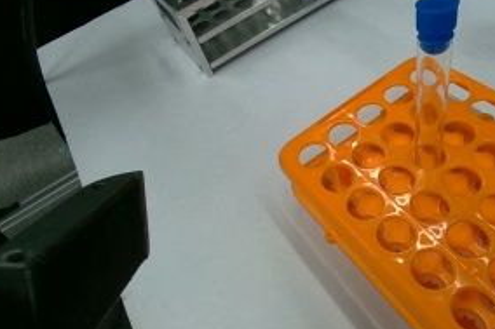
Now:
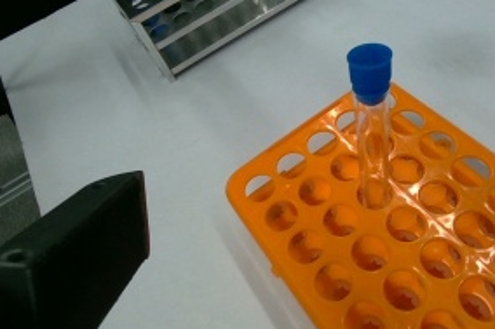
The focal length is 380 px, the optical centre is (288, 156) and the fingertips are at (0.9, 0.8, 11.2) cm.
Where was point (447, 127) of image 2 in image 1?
[494, 96]
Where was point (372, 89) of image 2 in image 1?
[437, 35]
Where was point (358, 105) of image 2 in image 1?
[421, 56]
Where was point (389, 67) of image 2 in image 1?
[457, 11]
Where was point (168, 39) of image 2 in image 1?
[209, 33]
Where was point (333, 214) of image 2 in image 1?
[389, 177]
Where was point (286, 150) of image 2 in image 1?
[338, 121]
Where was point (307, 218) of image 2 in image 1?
[364, 179]
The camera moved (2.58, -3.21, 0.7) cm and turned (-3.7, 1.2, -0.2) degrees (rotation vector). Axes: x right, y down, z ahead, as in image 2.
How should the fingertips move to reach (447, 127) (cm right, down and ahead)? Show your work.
In image 1: (494, 96)
Lens distortion: small
Without the rotation = (494, 96) rotated by (3.7, -1.2, 0.2) degrees = (487, 72)
Disparity in y = 72 - 127 = -55 px
Pixels from centre = 72 - 156 = -84 px
Depth = (focal length · move down - pixels from centre · move ahead) / disparity = (380 · (-3.21) - (-84) · 0.7) / (-55) = (-1219.8 - (-58.8)) / (-55) = -1161 / (-55) = 21.1 cm
Right of the camera = (x - centre x) · depth / focal length = (447 - 288) · 21.1 / 380 = 8.8 cm
Down from the camera = (y - centre y) · depth / focal length = (127 - 156) · 21.1 / 380 = -1.6 cm
From the fingertips = (right, down, depth) - fingertips = (8.8, -1.6, 21.1) - (0.9, 0.8, 11.2) = (7.9, -2.4, 9.9) cm
If I closed now, would that point be between the fingertips? no
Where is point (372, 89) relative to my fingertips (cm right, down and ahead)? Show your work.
In image 1: (437, 35)
Lens distortion: small
Without the rotation = (437, 35) rotated by (3.7, -1.2, 0.2) degrees = (432, 9)
Disparity in y = 9 - 89 = -80 px
Pixels from centre = 9 - 156 = -147 px
Depth = (focal length · move down - pixels from centre · move ahead) / disparity = (380 · (-3.21) - (-147) · 0.7) / (-80) = (-1219.8 - (-102.9)) / (-80) = -1116.9 / (-80) = 14.0 cm
Right of the camera = (x - centre x) · depth / focal length = (372 - 288) · 14.0 / 380 = 3.1 cm
Down from the camera = (y - centre y) · depth / focal length = (89 - 156) · 14.0 / 380 = -2.5 cm
From the fingertips = (right, down, depth) - fingertips = (3.1, -2.5, 14.0) - (0.9, 0.8, 11.2) = (2.2, -3.3, 2.8) cm
If I closed now, would that point be between the fingertips? no
